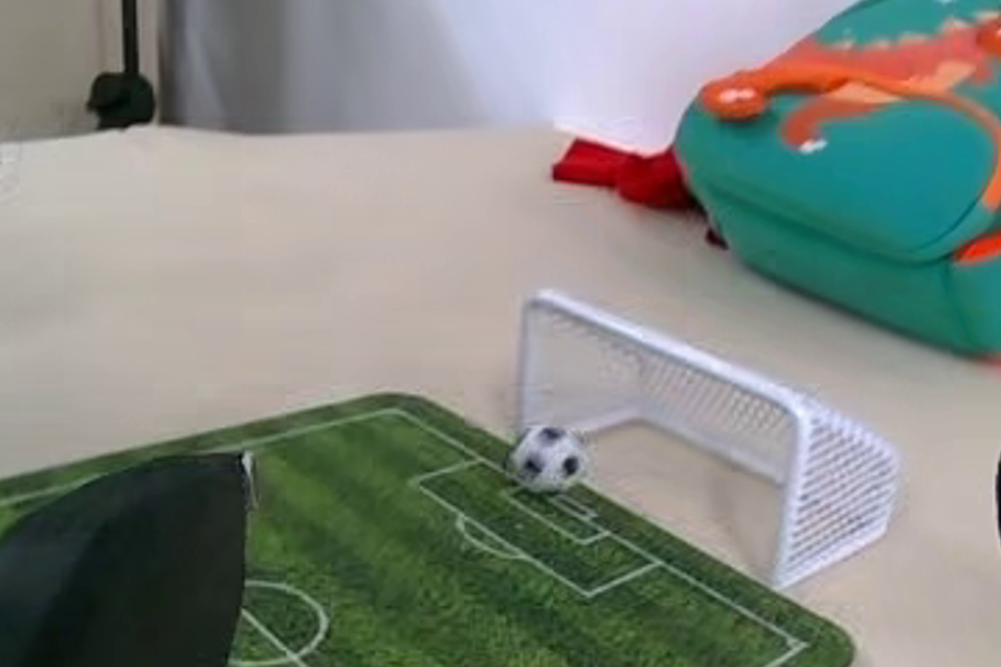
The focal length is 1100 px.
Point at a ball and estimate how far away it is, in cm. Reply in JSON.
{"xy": [549, 459], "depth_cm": 34.3}
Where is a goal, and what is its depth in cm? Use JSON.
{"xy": [710, 432], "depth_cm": 39.3}
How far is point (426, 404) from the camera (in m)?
0.398
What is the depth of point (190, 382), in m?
0.397
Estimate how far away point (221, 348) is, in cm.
43.1
